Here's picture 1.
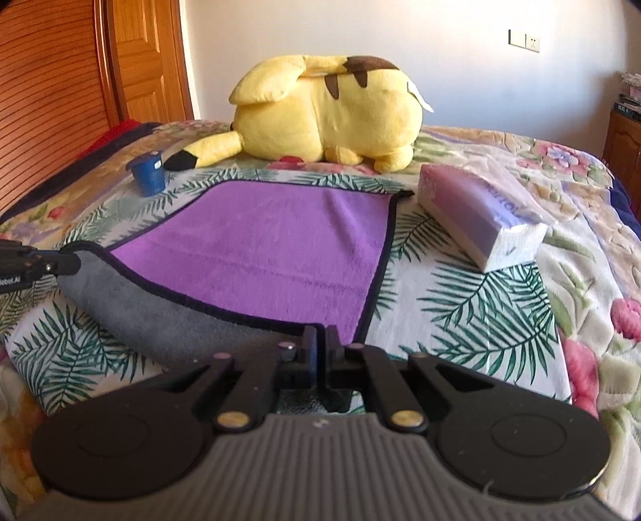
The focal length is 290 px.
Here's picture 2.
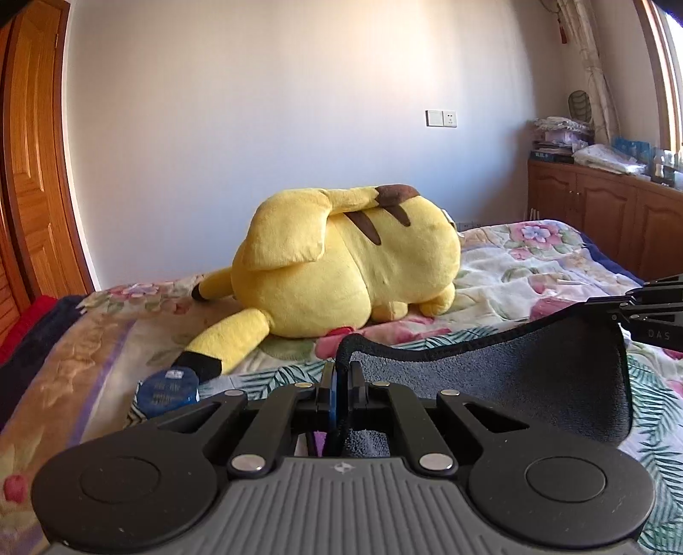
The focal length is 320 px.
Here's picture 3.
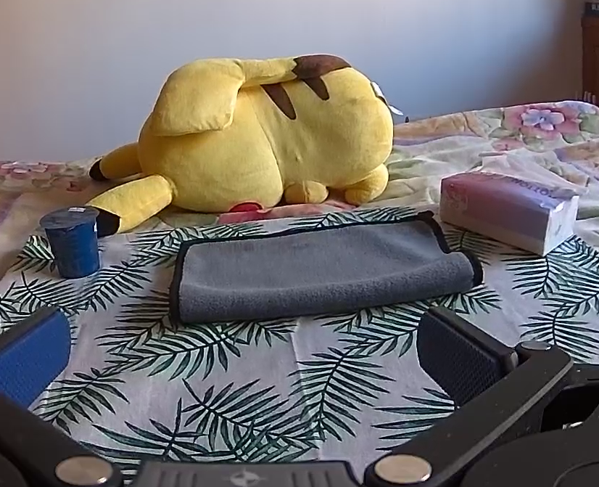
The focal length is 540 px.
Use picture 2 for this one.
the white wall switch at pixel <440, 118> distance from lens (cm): 134.3
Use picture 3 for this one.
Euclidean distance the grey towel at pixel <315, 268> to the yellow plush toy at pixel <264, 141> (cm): 27.4
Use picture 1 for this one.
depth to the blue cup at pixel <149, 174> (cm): 41.7
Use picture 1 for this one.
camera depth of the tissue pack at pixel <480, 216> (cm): 25.3
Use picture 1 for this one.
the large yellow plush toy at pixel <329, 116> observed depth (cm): 49.5
